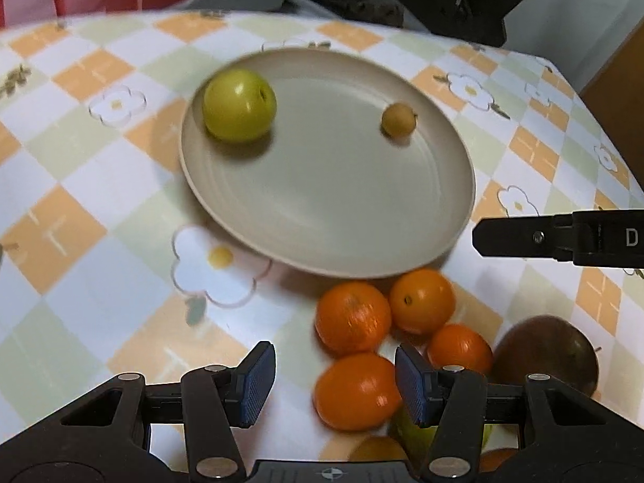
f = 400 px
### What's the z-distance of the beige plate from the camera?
Around 24.5 centimeters.

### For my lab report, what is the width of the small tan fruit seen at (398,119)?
Just about 2.6 centimeters.

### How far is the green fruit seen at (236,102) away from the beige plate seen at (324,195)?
Roughly 8.0 centimeters.

